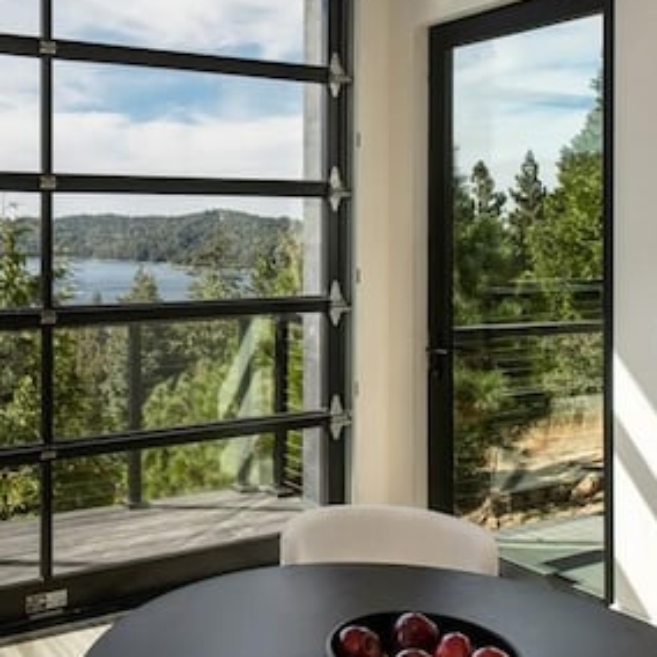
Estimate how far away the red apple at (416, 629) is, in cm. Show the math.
Edge pixels: (392, 630), (439, 631)
True size ≈ 7.2 cm
Size in pixels = √((439 − 392)² + (631 − 630)²) = 47 px
Focal length ≈ 930 px
Depth = focal length × true size / size in pixels = 930 × 7.2 / 47 = 142.5 cm
